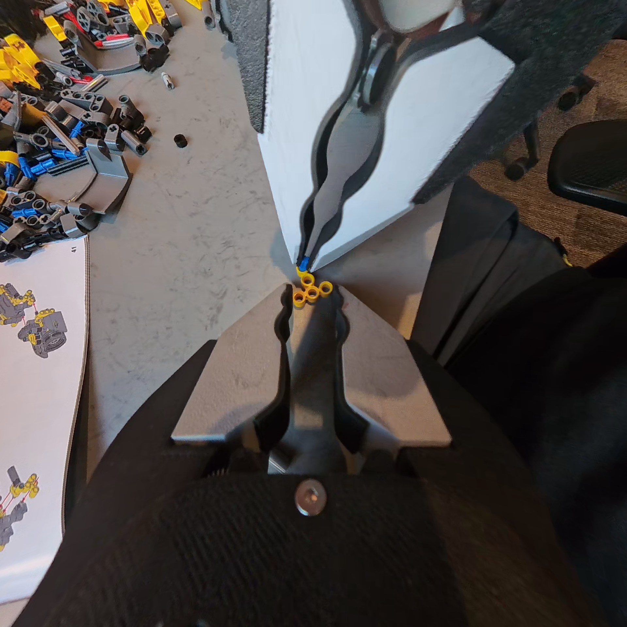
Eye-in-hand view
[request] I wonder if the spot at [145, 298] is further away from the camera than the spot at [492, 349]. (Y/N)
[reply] N.
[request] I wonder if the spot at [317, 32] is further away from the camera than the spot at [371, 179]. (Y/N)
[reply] N.
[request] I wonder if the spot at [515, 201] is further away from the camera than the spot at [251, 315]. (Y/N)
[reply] Y.
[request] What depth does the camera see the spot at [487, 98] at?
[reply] About 7.0 cm.
